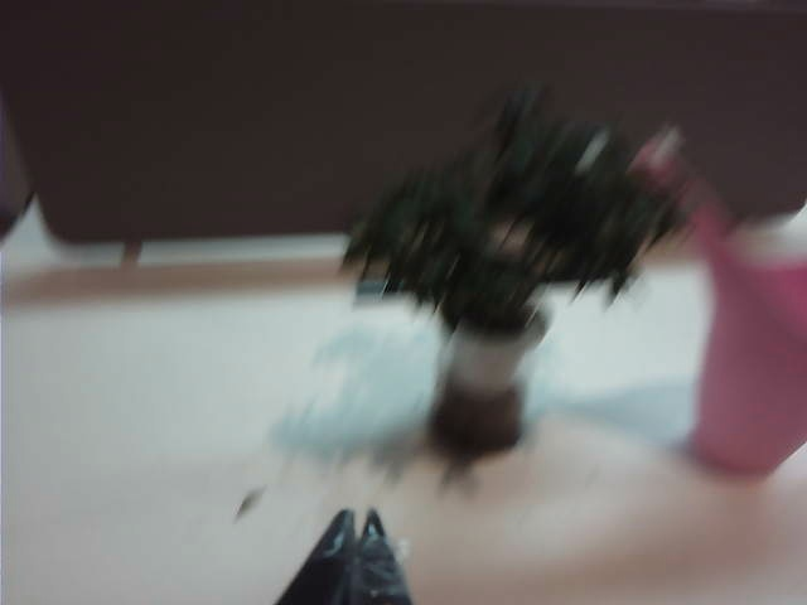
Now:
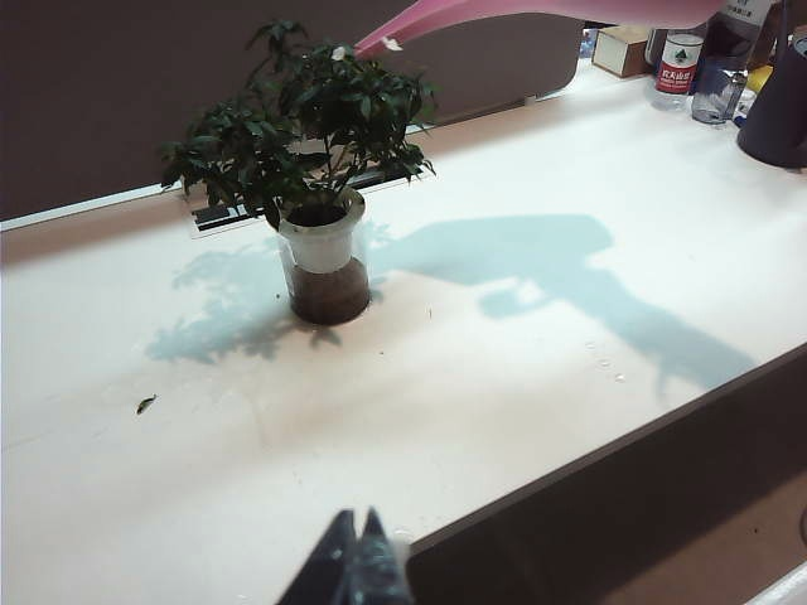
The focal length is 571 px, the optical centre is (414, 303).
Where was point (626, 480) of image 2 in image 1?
out of view
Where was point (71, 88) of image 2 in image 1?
[271, 138]
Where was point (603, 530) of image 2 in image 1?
out of view
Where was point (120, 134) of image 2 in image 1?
[304, 189]
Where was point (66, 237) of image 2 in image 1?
[226, 278]
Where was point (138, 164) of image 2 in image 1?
[312, 221]
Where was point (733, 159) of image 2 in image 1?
out of view
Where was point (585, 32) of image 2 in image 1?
out of view
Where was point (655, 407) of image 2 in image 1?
out of view
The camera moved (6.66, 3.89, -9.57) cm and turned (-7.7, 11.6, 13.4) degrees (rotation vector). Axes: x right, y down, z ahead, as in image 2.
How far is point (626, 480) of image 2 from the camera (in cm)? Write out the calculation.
Same point in image 1: out of view, so can't triangulate
Depth by eye ≈ 127.9 cm
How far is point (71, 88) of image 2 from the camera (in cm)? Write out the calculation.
Same point in image 1: (271, 138)
Lens distortion: small
With the camera's turn undone = (271, 138) rotated by (7.7, -11.6, -13.4) degrees = (80, 91)
Parallax in x = 80 - 71 = 9 px, too small to triangulate
Depth by eye ≈ 77.1 cm
